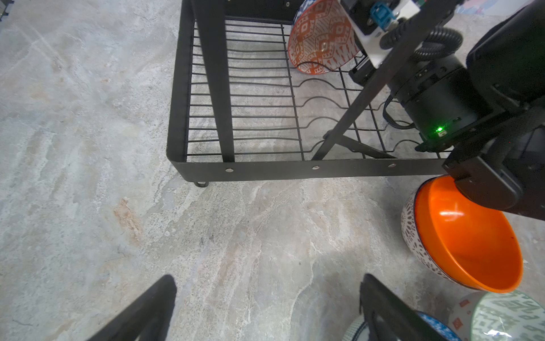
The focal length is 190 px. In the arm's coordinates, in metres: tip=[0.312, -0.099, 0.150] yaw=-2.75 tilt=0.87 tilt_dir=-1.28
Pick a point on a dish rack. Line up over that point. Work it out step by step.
Dish rack: at (260, 118)
Where the gripper would land: (252, 271)
Error right in the picture ≈ 0.006 m
Error up in the picture ≈ 0.199 m
Picture right, in the arm's axes = (cos(yaw), sin(yaw)) = (cos(-2.75), sin(-2.75)) = (-0.924, -0.382)
Picture up, in the arm's axes = (-sin(yaw), cos(yaw)) = (0.382, -0.924)
Move = error right * picture right + error up * picture up = 0.006 * (-0.924, -0.382) + 0.199 * (0.382, -0.924) = (0.070, -0.186) m
Goal = tip + move = (0.312, -0.099) + (0.070, -0.186) = (0.382, -0.285) m
Length of the move = sqrt(0.070^2 + (-0.186)^2) = 0.199 m
Already lined up (within 0.02 m)? 0.199 >= 0.02, so no
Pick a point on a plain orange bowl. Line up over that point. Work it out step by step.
Plain orange bowl: at (468, 237)
Where the gripper would land: (252, 271)
Error right in the picture ≈ 0.262 m
Error up in the picture ≈ 0.034 m
Picture right, in the arm's axes = (cos(yaw), sin(yaw)) = (cos(-2.75), sin(-2.75)) = (-0.924, -0.382)
Picture up, in the arm's axes = (-sin(yaw), cos(yaw)) = (0.382, -0.924)
Move = error right * picture right + error up * picture up = 0.262 * (-0.924, -0.382) + 0.034 * (0.382, -0.924) = (-0.229, -0.132) m
Goal = tip + move = (0.312, -0.099) + (-0.229, -0.132) = (0.083, -0.231) m
Length of the move = sqrt((-0.229)^2 + (-0.132)^2) = 0.264 m
Already lined up (within 0.02 m)? 0.264 >= 0.02, so no
